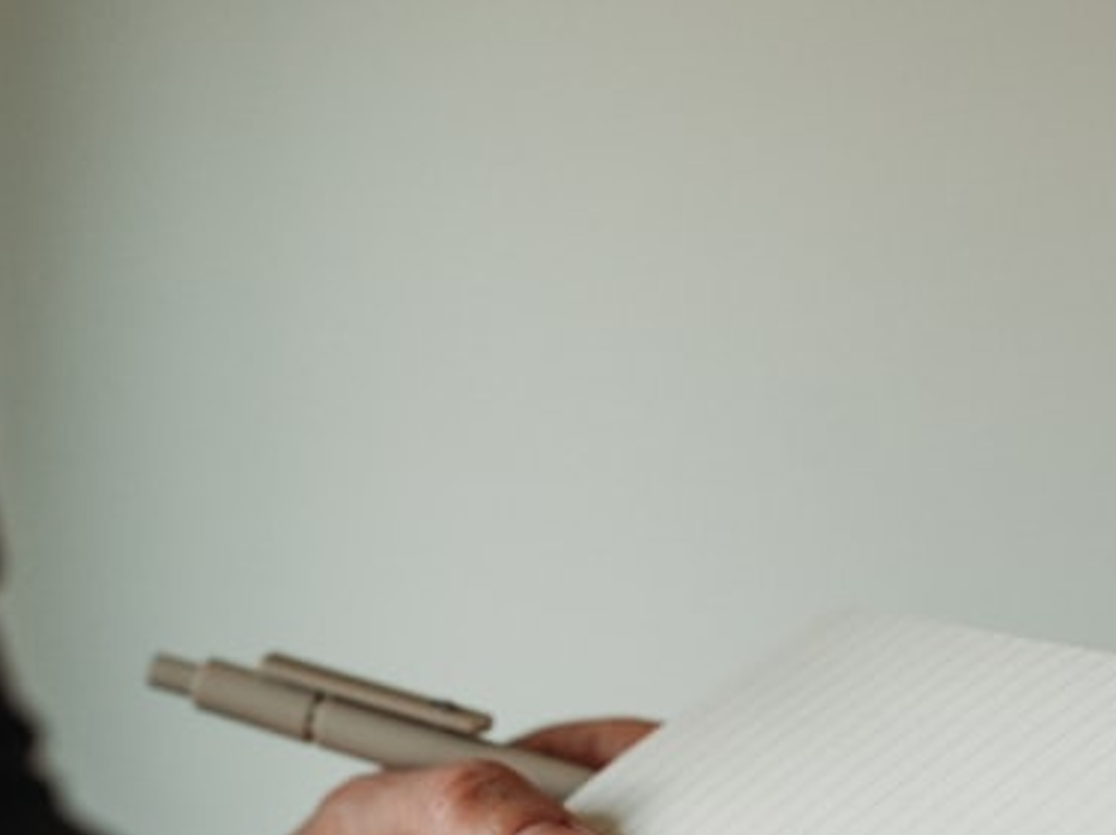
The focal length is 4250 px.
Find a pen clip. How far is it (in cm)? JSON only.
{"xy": [377, 696], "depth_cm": 58.6}
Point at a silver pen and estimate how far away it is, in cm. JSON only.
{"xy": [356, 717], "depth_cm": 58.3}
